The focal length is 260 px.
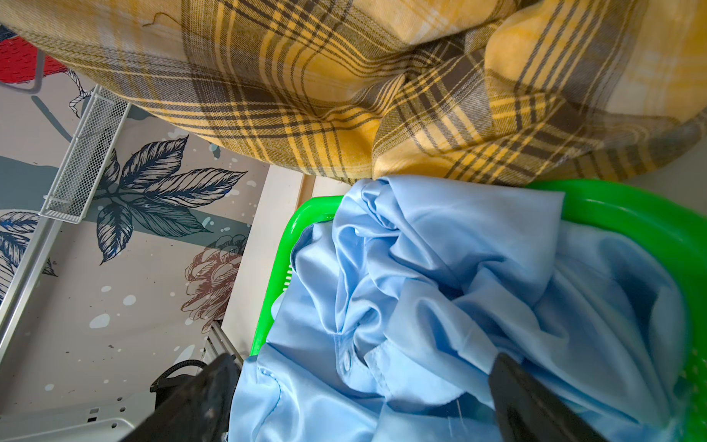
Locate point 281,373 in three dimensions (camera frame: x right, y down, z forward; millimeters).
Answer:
(-62, 123, 226)

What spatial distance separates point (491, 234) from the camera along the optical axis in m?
0.134

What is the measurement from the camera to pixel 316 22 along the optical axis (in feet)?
0.642

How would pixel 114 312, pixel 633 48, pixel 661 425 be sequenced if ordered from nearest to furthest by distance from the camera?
pixel 661 425 < pixel 633 48 < pixel 114 312

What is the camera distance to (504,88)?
17.6cm

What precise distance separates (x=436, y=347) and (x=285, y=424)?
0.170 meters

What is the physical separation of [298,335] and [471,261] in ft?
0.584

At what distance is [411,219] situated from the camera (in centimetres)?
15.2

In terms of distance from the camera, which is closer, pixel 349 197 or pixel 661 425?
pixel 661 425

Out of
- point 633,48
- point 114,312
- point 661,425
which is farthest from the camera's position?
point 114,312

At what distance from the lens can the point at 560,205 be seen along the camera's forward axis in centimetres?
12.7

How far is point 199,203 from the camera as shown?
0.712m

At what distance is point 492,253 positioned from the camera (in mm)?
139

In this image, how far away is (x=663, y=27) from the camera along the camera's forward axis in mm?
159

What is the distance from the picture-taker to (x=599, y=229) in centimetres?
12.8

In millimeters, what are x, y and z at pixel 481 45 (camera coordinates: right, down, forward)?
(112, -142, 220)

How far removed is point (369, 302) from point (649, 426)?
0.138 metres

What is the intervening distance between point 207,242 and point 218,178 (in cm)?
16.9

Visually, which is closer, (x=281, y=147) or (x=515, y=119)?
(x=515, y=119)

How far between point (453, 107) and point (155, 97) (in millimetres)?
225

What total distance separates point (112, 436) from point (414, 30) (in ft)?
1.918

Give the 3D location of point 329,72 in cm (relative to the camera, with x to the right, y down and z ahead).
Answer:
(-2.3, -13.4, 25.0)

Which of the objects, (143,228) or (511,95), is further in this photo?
(143,228)
